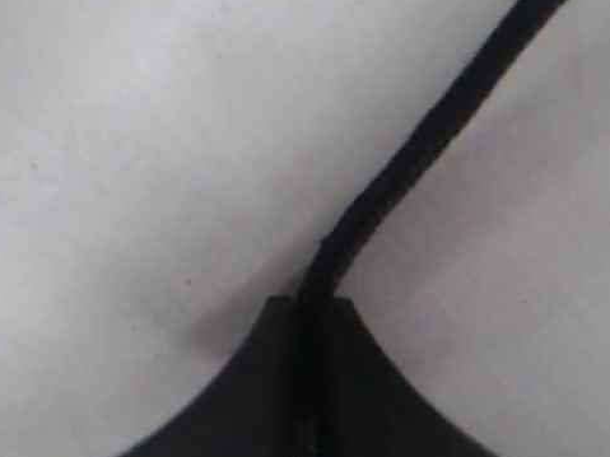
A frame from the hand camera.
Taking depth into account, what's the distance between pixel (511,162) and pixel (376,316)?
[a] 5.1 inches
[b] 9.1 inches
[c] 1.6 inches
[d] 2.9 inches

[c]

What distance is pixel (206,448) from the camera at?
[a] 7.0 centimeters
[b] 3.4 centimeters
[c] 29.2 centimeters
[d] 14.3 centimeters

[a]

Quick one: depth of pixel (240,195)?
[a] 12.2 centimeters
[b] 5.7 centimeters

[a]

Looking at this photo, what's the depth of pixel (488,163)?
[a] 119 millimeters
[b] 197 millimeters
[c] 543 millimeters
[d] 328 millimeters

[a]

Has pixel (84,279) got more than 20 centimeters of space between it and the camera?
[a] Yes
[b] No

[b]

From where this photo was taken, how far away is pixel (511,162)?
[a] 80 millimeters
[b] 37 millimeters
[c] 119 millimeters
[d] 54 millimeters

[c]

